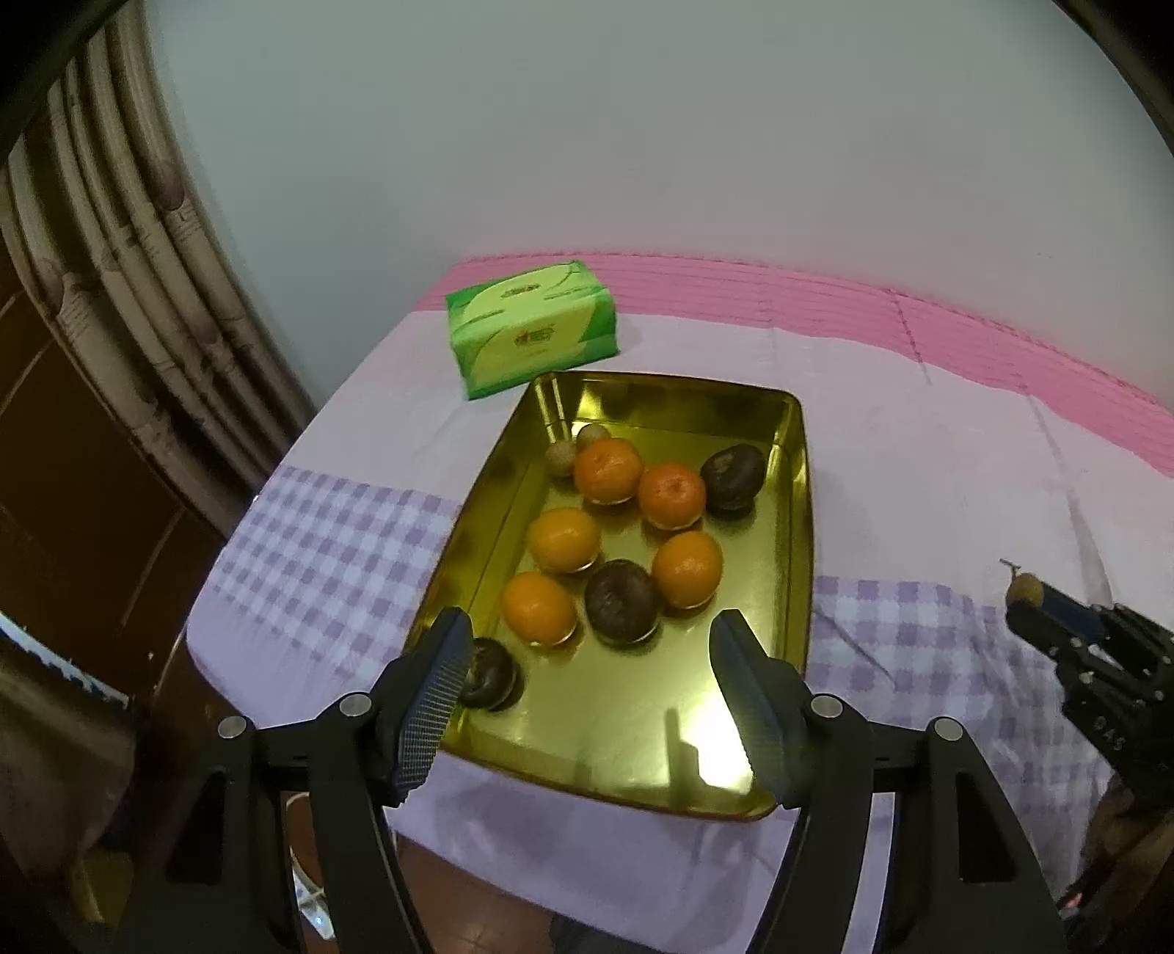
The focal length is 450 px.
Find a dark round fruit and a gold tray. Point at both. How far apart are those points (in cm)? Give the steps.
Dark round fruit: pixel (621, 597), depth ≈ 21.8 cm
Gold tray: pixel (629, 726), depth ≈ 20.4 cm
Gap across the image ≈ 6.5 cm
Depth gap = 21.8 - 20.4 = 1.4 cm
Straight-line distance = √(gap across the image² + depth gap²) = √(6.5² + 1.4²) = 6.6 cm
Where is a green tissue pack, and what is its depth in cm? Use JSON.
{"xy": [523, 326], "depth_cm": 33.3}
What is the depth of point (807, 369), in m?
0.344
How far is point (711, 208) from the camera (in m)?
0.422
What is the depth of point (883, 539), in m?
0.241
